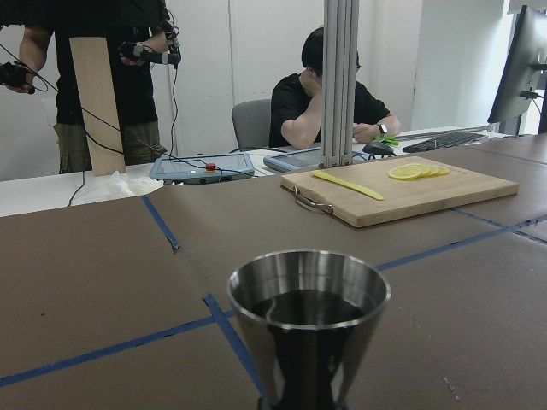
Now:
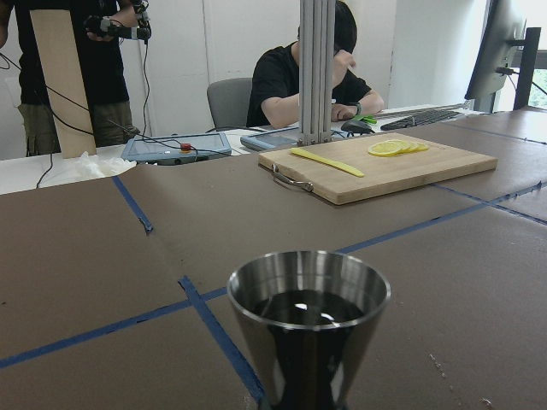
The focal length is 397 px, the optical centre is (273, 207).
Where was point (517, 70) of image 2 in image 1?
[542, 94]
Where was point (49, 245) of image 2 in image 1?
[84, 260]
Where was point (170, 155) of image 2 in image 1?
[195, 175]
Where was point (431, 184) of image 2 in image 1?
[450, 208]
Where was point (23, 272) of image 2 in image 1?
[60, 285]
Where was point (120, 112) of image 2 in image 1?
[149, 132]
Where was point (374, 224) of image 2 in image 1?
[393, 247]
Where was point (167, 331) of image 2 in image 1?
[193, 346]
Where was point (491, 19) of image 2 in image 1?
[514, 43]
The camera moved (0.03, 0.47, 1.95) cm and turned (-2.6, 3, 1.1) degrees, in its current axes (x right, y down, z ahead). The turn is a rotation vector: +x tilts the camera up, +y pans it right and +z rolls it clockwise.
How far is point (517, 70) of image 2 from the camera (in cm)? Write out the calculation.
Match in image 1: (542, 94)
Lens distortion: small
Corrected for the turn = (542, 94) rotated by (2.6, -3, -1.1) degrees = (514, 73)
Parallax in x = 514 - 517 = -3 px, too small to triangulate
Depth by eye: about 132.8 cm
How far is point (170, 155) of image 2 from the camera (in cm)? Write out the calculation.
Match in image 1: (195, 175)
Lens distortion: small
Corrected for the turn = (195, 175) rotated by (2.6, -3, -1.1) degrees = (172, 158)
Parallax in y = 158 - 155 = 3 px, too small to triangulate
Depth by eye: about 105.9 cm
